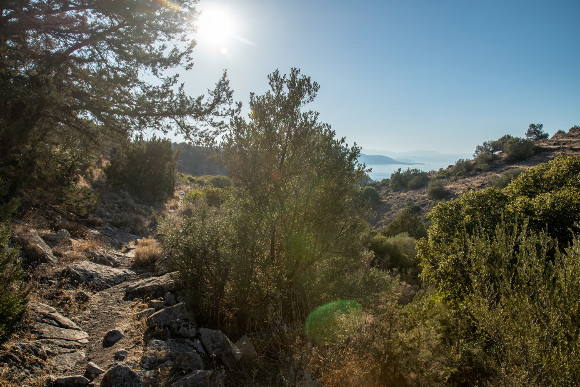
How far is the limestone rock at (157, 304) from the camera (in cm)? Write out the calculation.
Endpoints: (148, 302), (164, 306)
True size ≈ 30.0 cm
Apparent size = √((164 − 148)² + (306 − 302)²) = 16 px
Focal length ≈ 240 px
Depth = focal length × true size ÷ apparent size = 240 × 30.0 ÷ 16 = 450.0 cm
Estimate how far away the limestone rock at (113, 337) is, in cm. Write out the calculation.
Endpoints: (102, 345), (122, 332)
True size ≈ 35.7 cm
Apparent size = √((122 − 102)² + (345 − 332)²) = 24 px
Depth = focal length × true size ÷ apparent size = 240 × 35.7 ÷ 24 = 357.0 cm
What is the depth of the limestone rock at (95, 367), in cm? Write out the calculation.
Endpoints: (88, 362), (103, 373)
True size ≈ 22.6 cm
Apparent size = √((103 − 88)² + (373 − 362)²) = 19 px
Depth = focal length × true size ÷ apparent size = 240 × 22.6 ÷ 19 = 285.5 cm
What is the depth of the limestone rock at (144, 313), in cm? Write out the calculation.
Endpoints: (136, 317), (155, 309)
True size ≈ 35.9 cm
Apparent size = √((155 − 136)² + (317 − 309)²) = 21 px
Depth = focal length × true size ÷ apparent size = 240 × 35.9 ÷ 21 = 410.3 cm
